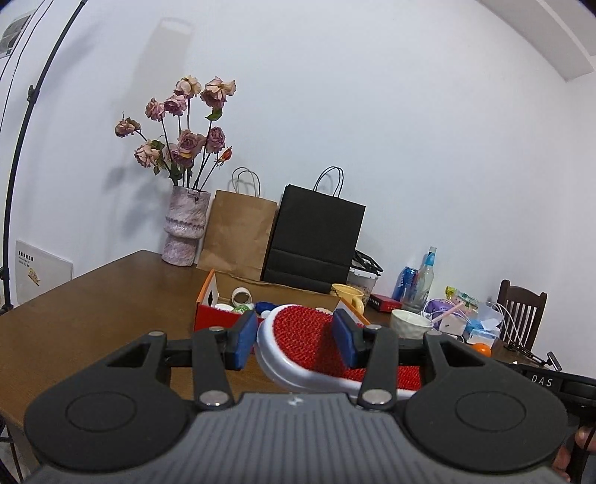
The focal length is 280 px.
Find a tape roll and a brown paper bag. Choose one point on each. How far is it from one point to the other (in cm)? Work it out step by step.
Tape roll: at (241, 296), depth ≈ 63.0 cm
Brown paper bag: at (241, 220), depth ≈ 86.0 cm
Gap across the image ≈ 20.3 cm
Depth gap = 86.0 - 63.0 = 23.0 cm
Total distance = sqrt(gap across the image^2 + depth gap^2) = sqrt(20.3^2 + 23.0^2) = 30.7 cm
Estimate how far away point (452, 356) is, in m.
0.083
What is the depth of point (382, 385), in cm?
6.5
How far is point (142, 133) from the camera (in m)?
0.823
